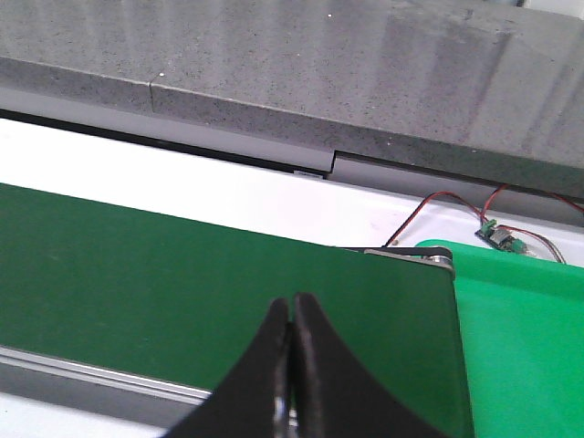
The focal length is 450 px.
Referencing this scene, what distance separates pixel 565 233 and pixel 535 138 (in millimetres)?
123

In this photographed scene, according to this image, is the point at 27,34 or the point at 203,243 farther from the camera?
the point at 27,34

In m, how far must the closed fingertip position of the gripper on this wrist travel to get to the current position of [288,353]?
0.031

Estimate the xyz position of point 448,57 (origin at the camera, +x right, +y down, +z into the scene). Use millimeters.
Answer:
(247, -235, 702)

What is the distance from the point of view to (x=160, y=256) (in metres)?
0.364

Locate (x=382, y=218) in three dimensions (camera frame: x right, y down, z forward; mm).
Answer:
(112, 12, 539)

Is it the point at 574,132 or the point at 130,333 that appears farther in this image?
the point at 574,132

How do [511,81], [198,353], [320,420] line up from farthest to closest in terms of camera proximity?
[511,81] > [198,353] > [320,420]

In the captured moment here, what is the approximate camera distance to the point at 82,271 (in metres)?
0.345

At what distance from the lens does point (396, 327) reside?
1.113ft

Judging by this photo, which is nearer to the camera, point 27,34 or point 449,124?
point 449,124

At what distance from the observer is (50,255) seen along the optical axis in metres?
0.353

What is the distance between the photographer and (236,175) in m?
0.569

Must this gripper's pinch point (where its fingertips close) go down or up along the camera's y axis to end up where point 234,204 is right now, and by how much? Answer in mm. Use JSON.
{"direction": "up", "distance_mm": 36}

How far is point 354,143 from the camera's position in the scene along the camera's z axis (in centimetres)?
52.6

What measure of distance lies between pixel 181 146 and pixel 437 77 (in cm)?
37.0

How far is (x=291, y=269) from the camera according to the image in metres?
0.370

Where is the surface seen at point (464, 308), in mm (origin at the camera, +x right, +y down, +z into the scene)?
(172, 99, 443)

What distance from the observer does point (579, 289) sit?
46.0cm

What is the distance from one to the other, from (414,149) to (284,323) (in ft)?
1.492

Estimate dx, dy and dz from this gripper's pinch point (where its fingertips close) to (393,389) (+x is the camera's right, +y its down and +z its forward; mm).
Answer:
(67, 89, 186)

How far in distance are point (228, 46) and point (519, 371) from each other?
52.7 centimetres

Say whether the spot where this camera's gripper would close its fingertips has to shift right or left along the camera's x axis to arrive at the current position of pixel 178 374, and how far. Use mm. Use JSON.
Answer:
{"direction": "left", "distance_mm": 75}

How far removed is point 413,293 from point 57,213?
0.306m

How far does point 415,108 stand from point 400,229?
160 millimetres

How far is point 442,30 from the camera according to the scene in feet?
2.609

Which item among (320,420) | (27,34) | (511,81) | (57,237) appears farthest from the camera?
(511,81)
